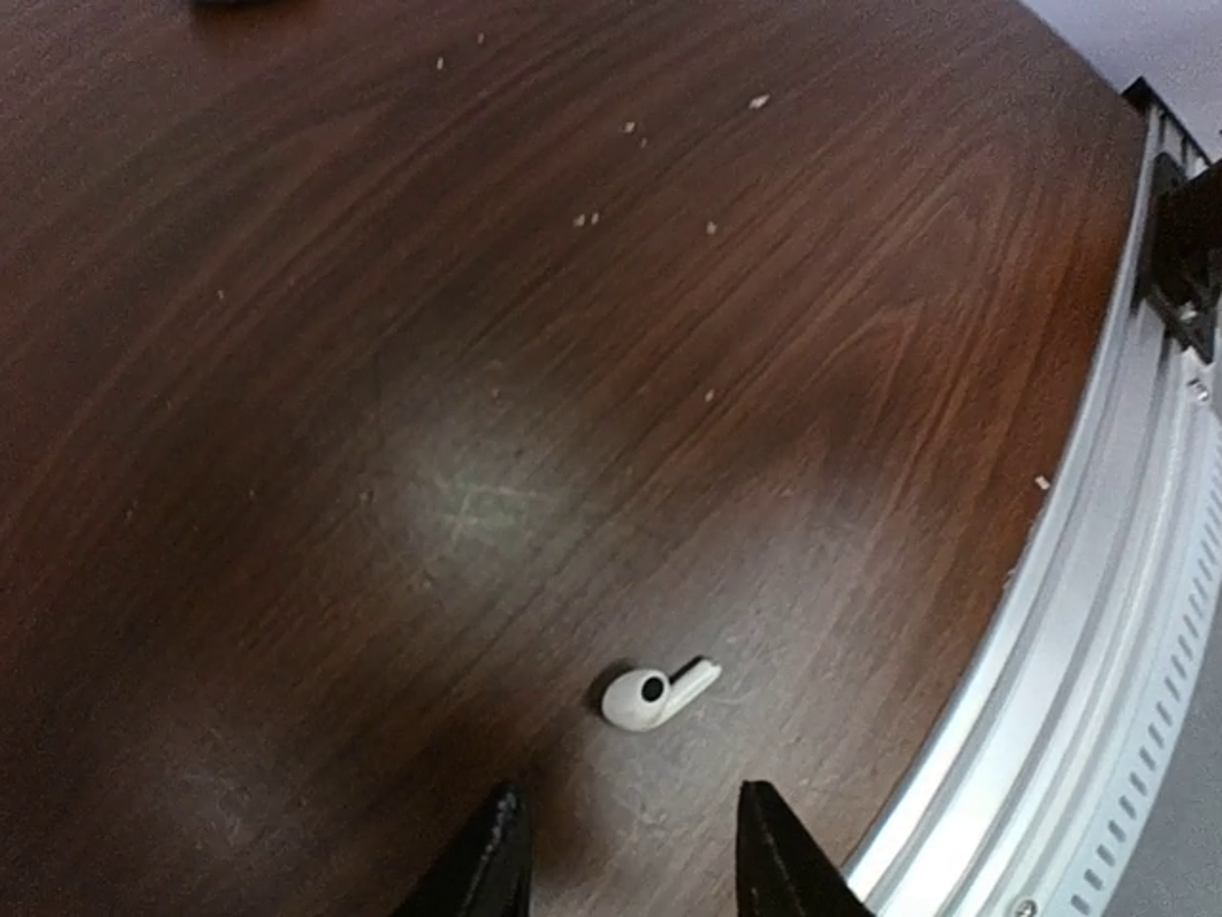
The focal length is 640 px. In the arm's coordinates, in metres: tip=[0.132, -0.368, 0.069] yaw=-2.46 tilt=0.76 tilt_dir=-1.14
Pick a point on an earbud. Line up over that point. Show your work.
Earbud: at (642, 698)
Going straight down, the gripper lands at: (579, 762)
Error right in the picture ≈ 0.013 m
Error up in the picture ≈ 0.016 m
Picture right, in the arm's axes = (cos(yaw), sin(yaw)) = (cos(-2.46), sin(-2.46)) = (-0.777, -0.630)
Picture up, in the arm's axes = (-sin(yaw), cos(yaw)) = (0.630, -0.777)
Move = error right × picture right + error up × picture up = 0.013 × (-0.777, -0.630) + 0.016 × (0.630, -0.777) = (0.000, -0.021) m
Goal = tip + move = (0.132, -0.368) + (0.000, -0.021) = (0.132, -0.389) m
Length of the move = √(0.000² + (-0.021)²) = 0.021 m
Lined up before moving (within 0.02 m)? 0.021 ≥ 0.02, so no
